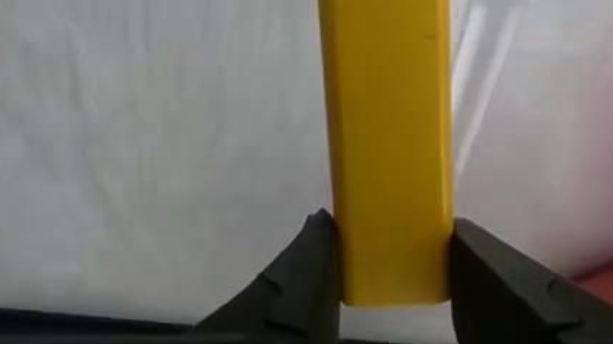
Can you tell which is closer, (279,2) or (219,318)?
(219,318)

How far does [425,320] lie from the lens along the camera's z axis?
31.6 cm

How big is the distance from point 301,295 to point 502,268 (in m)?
0.034

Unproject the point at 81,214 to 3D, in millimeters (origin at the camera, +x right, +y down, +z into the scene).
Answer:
(-121, 23, 264)

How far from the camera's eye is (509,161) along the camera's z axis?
0.204 metres

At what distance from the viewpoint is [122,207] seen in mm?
255

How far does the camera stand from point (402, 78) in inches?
3.47

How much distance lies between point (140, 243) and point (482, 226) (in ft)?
0.624

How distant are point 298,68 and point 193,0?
4.4cm

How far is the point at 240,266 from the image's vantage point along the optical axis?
0.287 metres

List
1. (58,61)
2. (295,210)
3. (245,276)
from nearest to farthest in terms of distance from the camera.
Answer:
(58,61) < (295,210) < (245,276)

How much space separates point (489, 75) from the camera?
17.4cm

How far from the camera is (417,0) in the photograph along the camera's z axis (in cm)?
8.4

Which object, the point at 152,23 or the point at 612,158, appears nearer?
the point at 152,23

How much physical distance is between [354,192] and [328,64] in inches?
1.01

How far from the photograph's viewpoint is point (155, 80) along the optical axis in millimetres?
192

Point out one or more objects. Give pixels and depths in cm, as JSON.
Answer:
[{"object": "yellow block", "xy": [385, 106], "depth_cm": 9.0}]

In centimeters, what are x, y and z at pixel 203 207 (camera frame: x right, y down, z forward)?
(-5.3, 1.8, 24.8)
